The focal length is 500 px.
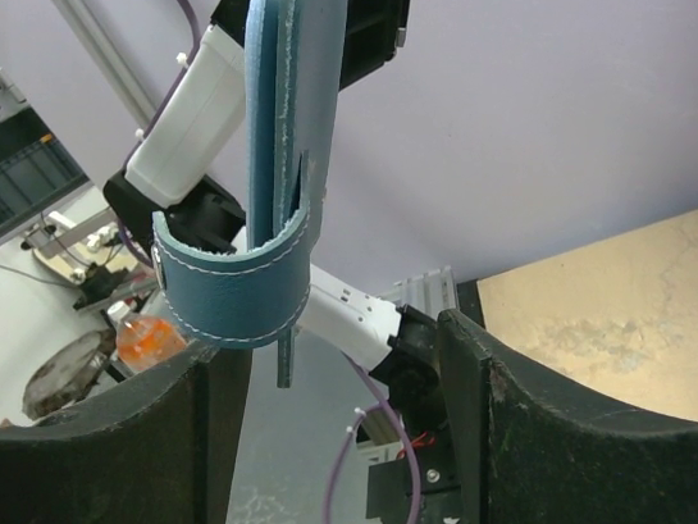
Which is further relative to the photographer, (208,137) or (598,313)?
(598,313)

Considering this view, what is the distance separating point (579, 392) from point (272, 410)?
729 millimetres

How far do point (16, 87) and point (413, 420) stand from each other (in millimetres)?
975

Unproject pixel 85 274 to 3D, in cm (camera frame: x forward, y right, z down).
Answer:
(162.9, -86.3, 4.2)

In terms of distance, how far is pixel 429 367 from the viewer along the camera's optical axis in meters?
0.528

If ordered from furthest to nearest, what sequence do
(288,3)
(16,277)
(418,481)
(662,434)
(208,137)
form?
1. (16,277)
2. (418,481)
3. (208,137)
4. (288,3)
5. (662,434)

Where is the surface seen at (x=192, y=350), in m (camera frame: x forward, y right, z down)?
(0.109, -0.034, 0.019)

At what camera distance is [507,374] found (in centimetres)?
9.2

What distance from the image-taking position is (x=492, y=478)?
0.091 m

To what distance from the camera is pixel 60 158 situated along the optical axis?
327.1 centimetres

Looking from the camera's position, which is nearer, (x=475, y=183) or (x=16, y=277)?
(x=475, y=183)

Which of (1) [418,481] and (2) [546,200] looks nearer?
(1) [418,481]

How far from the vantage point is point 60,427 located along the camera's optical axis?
6.3 centimetres

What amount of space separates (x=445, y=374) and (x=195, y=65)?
1.090 ft

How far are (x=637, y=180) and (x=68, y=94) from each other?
0.955 metres

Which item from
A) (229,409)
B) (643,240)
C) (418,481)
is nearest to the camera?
(229,409)

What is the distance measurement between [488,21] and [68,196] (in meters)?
0.944

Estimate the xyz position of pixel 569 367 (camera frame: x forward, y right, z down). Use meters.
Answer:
(0.590, 0.259, 0.124)

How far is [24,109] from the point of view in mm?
1038

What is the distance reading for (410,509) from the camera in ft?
1.739

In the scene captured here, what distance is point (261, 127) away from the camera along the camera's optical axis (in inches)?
3.60

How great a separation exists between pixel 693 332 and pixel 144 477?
633 millimetres

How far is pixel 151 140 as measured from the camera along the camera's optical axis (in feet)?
1.405
